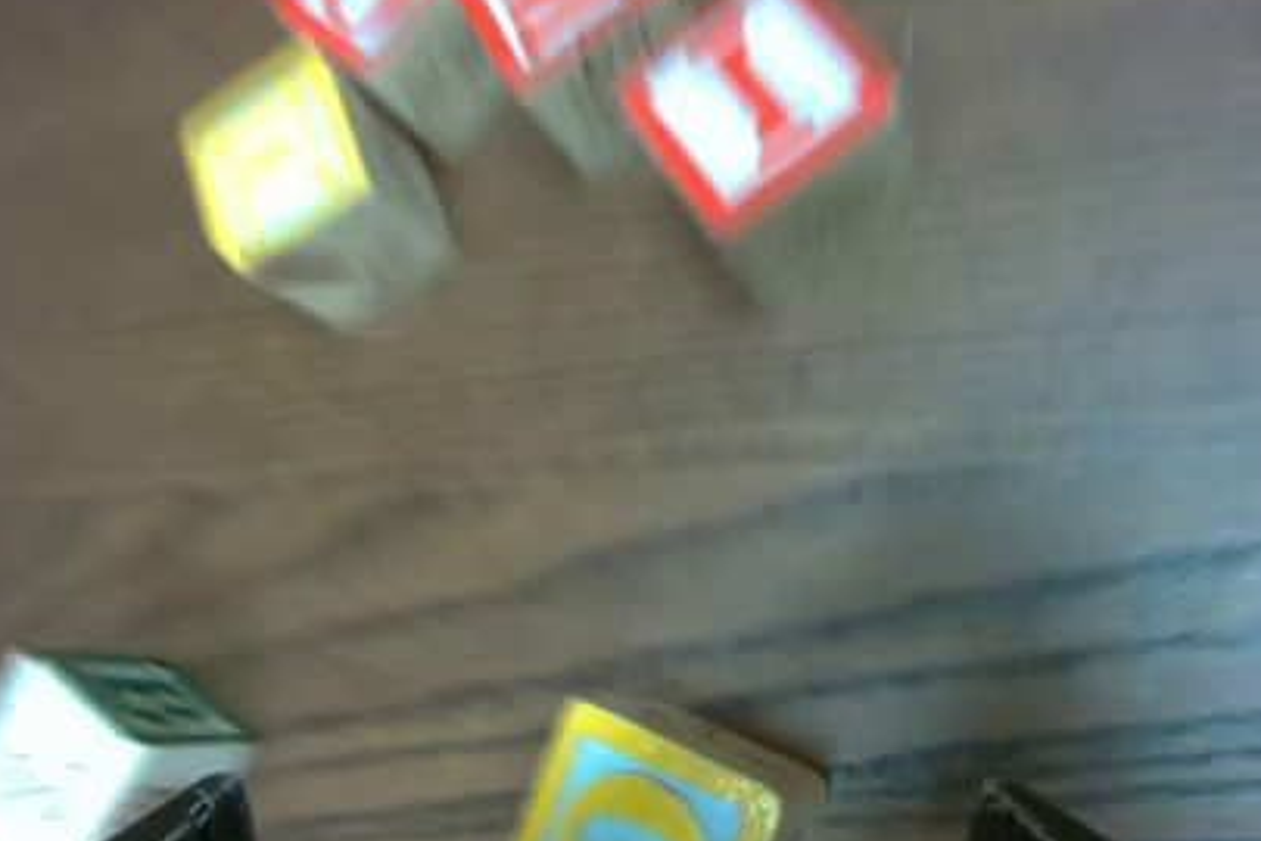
Input: For grasp planning: is the width of the yellow wooden cube seen at 312,185 less than 2 in? Yes or no?
Output: yes
Input: how far and which way, in camera directions (left/right, up/down, forward/back), is the yellow wooden cube seen at 312,185 from the yellow block seen at 272,135?
Output: right: 0.3 in / down: 0.4 in / back: 0.2 in
